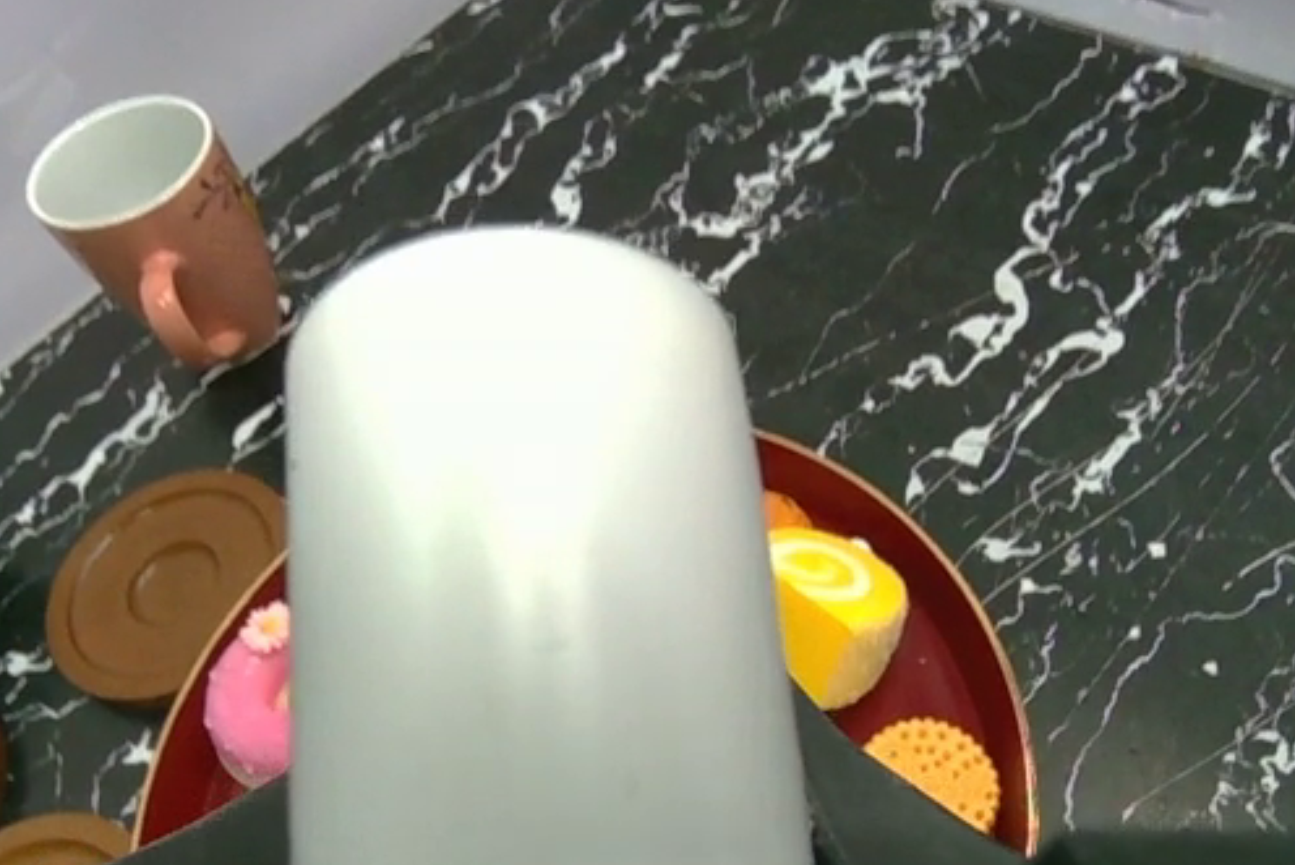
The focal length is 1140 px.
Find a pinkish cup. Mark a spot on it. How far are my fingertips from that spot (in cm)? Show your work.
Where the fingertips would meet: at (602, 674), depth ≈ 14.9 cm
Pinkish cup: at (168, 215), depth ≈ 45.5 cm
Ahead = object depth - fingertip depth = 45.5 - 14.9 = 30.6 cm
Right of the fingertips ≈ -19.2 cm
Down from the fingertips ≈ -14.8 cm
Straight-line distance = sqrt(ahead^2 + right^2 + down^2) = sqrt(30.6^2 + (-19.2)^2 + (-14.8)^2) = 39.0 cm
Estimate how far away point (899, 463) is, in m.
0.448
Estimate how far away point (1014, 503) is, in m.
0.431
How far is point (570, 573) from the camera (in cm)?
8.2
